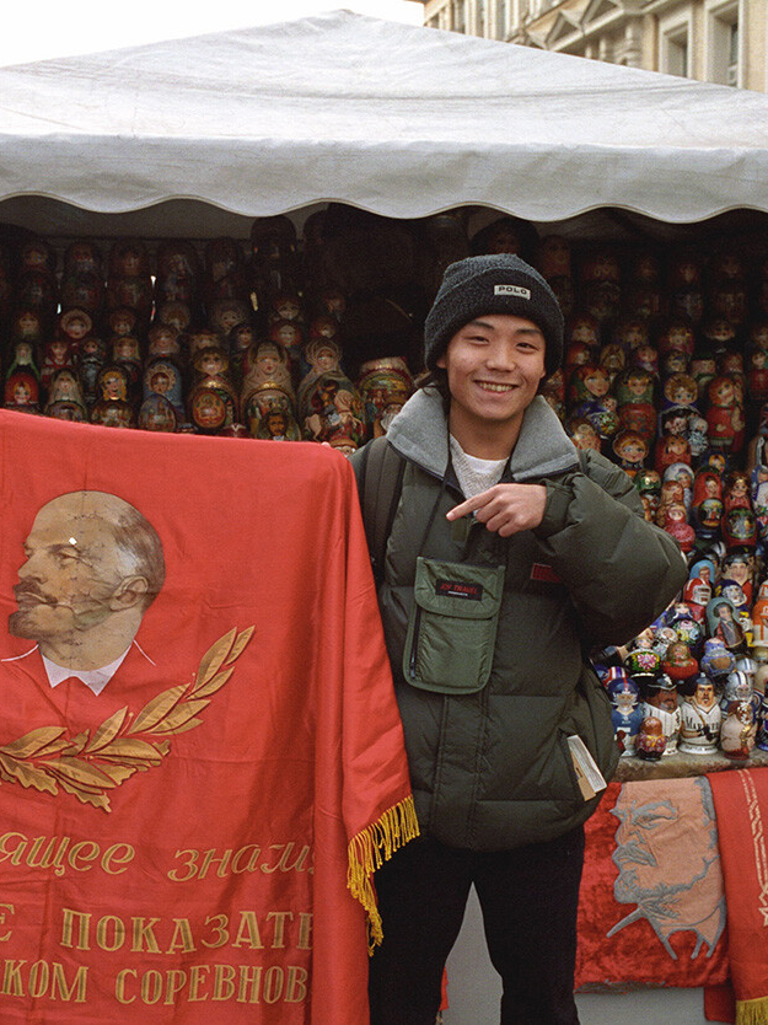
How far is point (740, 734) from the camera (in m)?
3.41
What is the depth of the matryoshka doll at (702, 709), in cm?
345.1
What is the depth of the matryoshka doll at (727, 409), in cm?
410.9
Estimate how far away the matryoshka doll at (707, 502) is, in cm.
396.3
